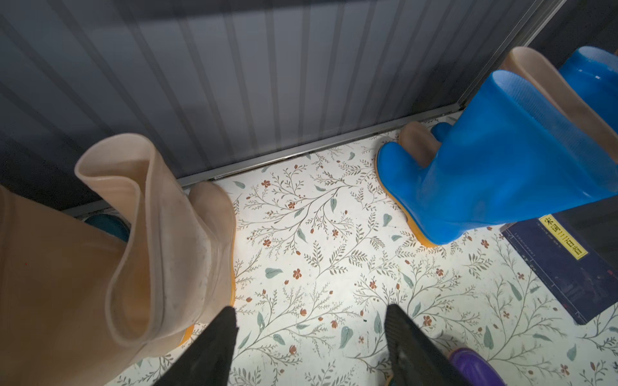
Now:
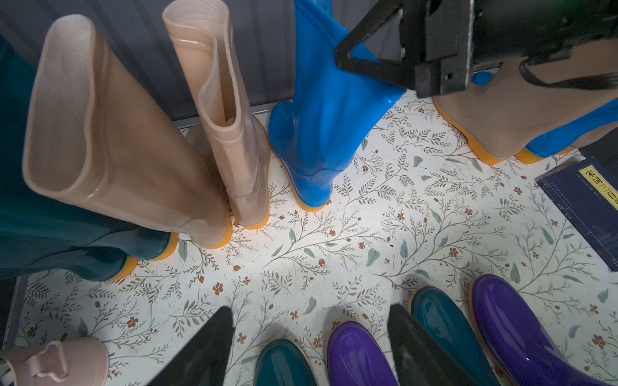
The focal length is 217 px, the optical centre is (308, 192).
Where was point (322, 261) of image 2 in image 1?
[292, 348]
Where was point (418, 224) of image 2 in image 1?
[390, 291]
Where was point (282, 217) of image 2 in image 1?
[249, 299]
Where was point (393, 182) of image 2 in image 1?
[364, 245]
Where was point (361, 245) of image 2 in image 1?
[334, 324]
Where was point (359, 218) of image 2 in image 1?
[331, 291]
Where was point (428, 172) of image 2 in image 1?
[398, 231]
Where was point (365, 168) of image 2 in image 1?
[335, 232]
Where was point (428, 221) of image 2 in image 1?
[401, 287]
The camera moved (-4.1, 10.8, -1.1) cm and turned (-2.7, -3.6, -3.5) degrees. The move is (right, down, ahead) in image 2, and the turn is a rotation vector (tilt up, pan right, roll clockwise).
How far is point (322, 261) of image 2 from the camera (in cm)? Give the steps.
Same point in image 1: (292, 348)
Lens distortion: small, but non-square pixels can throw off triangulation
Depth ≈ 37.4 cm
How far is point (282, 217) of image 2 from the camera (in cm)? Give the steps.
Same point in image 1: (249, 299)
Lens distortion: small, but non-square pixels can throw off triangulation
Depth ≈ 40.2 cm
